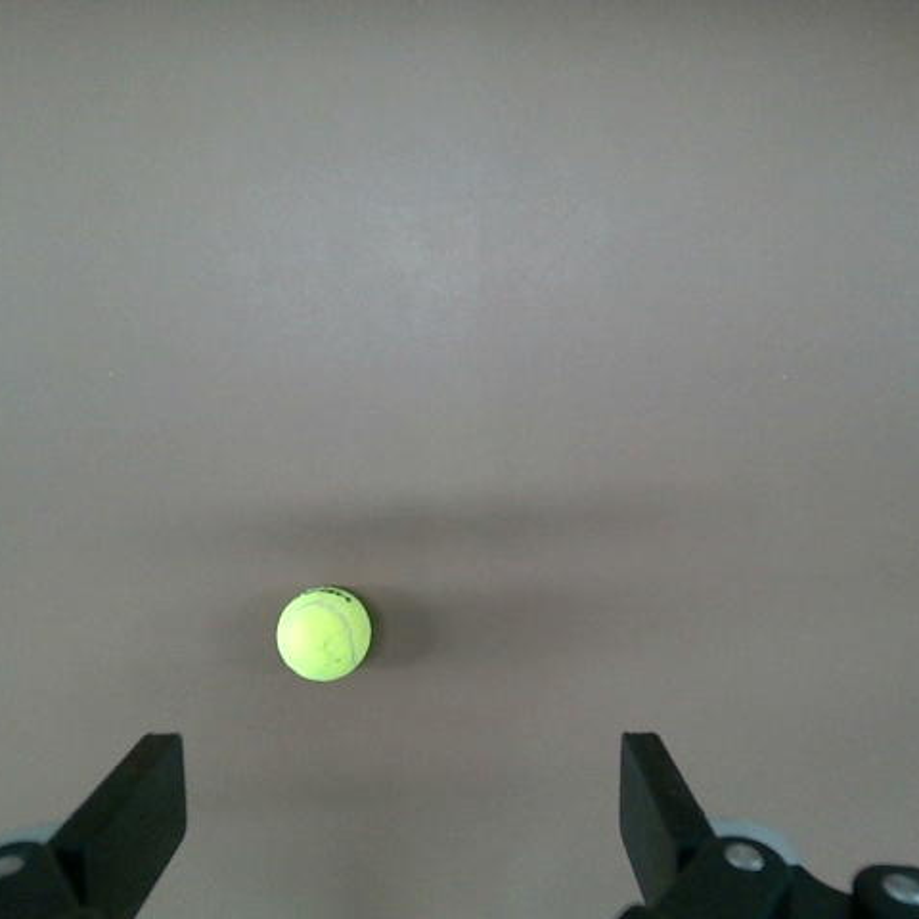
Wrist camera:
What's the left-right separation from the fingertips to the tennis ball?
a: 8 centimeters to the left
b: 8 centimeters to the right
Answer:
a: 8 centimeters to the left
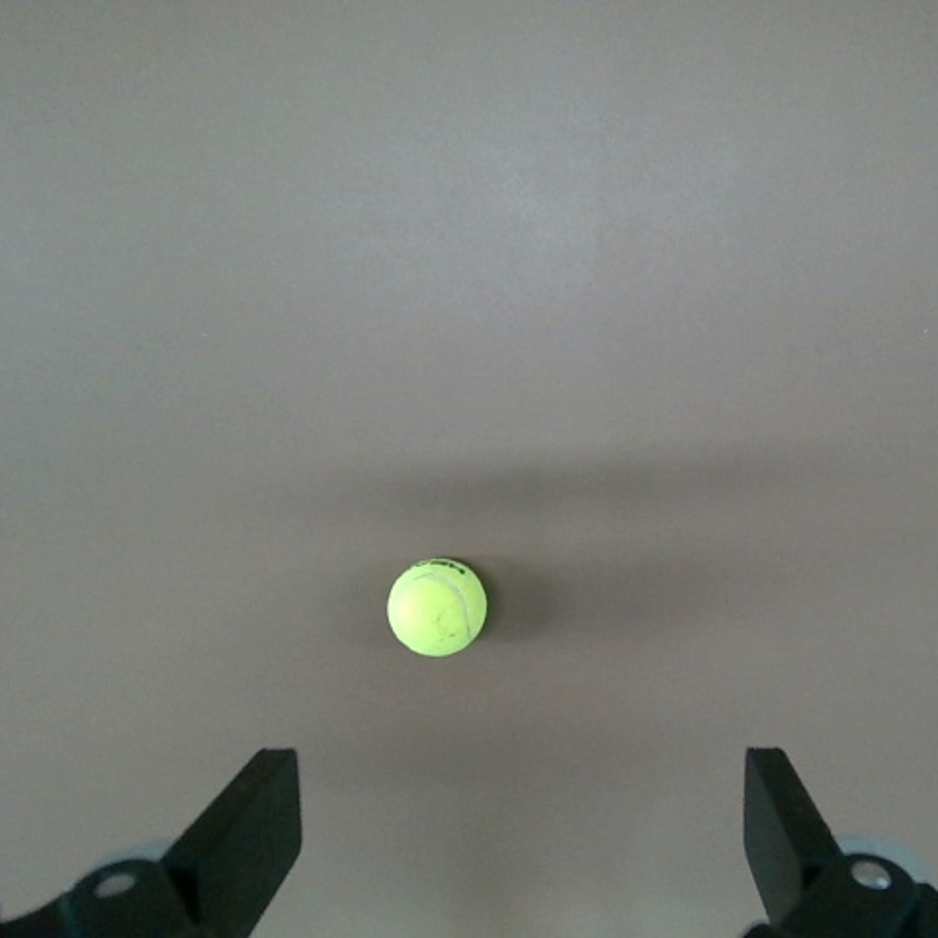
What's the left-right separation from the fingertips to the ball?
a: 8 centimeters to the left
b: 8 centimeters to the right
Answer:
a: 8 centimeters to the left
